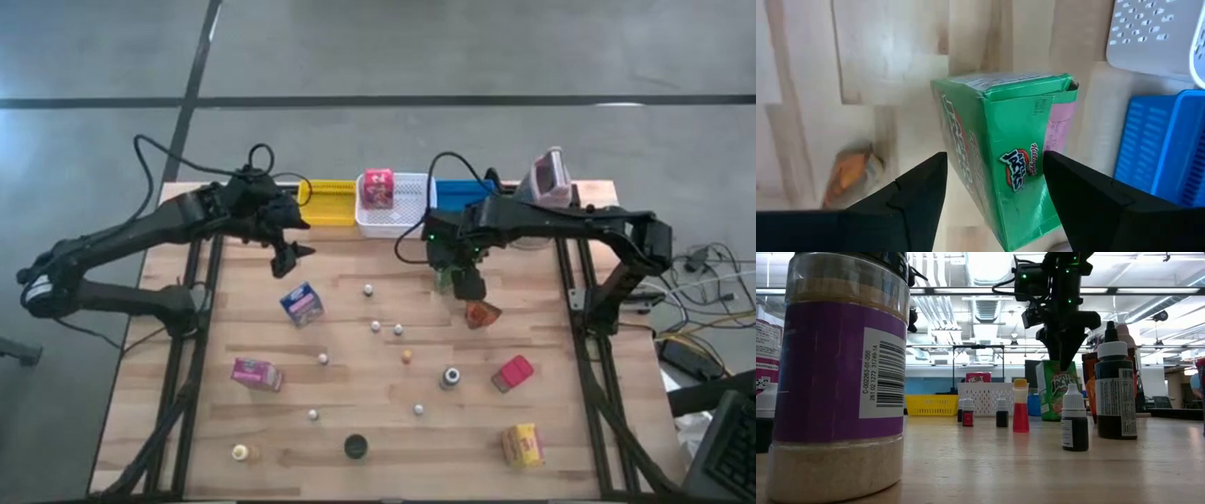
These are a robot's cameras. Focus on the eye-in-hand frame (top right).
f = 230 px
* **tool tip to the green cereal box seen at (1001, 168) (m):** 0.017
